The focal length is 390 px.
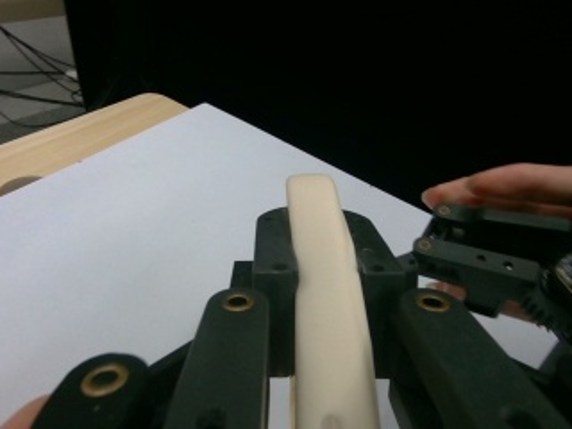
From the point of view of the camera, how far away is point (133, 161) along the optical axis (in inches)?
15.82

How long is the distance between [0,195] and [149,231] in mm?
153

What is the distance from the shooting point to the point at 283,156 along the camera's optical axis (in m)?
0.47

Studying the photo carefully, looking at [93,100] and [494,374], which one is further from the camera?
[93,100]

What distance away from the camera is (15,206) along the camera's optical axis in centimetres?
32.4

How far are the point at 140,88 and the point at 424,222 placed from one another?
1.23 metres

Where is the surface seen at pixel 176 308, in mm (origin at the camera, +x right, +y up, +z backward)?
(-82, -70, -287)

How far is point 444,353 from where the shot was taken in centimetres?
6.0

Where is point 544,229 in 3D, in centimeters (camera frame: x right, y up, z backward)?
(10.7, -0.6, -16.2)

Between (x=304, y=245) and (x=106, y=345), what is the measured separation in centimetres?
22.0

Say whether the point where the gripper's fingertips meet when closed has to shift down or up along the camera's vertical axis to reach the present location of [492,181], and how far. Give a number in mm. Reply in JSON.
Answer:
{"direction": "up", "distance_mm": 24}

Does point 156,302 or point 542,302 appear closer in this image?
point 542,302

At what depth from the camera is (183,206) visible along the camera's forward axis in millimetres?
369

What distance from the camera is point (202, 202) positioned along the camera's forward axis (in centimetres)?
37.9

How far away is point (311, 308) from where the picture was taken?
0.260 ft

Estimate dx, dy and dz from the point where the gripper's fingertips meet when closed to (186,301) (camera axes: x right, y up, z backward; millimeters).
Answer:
(-83, -58, -180)

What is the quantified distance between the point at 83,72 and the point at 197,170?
1078mm

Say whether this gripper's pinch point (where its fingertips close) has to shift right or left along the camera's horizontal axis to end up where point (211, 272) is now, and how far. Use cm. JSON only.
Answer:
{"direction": "left", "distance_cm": 6.8}

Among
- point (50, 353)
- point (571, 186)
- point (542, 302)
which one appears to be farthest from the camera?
point (50, 353)

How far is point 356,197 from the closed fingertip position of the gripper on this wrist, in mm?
328

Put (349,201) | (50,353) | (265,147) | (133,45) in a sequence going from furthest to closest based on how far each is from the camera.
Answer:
(133,45), (265,147), (349,201), (50,353)

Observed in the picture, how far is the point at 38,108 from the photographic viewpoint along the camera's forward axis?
1571 millimetres

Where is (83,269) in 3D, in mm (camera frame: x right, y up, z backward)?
(-156, -42, -294)

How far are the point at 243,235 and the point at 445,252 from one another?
215mm

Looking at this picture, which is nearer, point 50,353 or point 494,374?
point 494,374

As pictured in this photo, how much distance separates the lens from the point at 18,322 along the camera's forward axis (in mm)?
253

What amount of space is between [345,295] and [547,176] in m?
0.16
